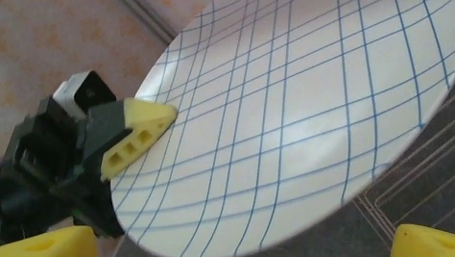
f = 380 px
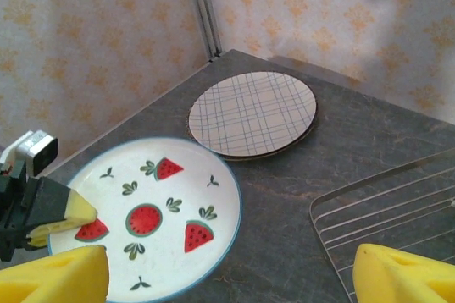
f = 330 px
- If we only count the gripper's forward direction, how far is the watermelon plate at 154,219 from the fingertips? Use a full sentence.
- The remaining forward travel before the fingers are even with the watermelon plate at 154,219 is 21.5 centimetres.
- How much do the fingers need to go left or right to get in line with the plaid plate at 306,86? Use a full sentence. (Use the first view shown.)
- To line the gripper up with the plaid plate at 306,86, it needs to move 3.4 centimetres right.
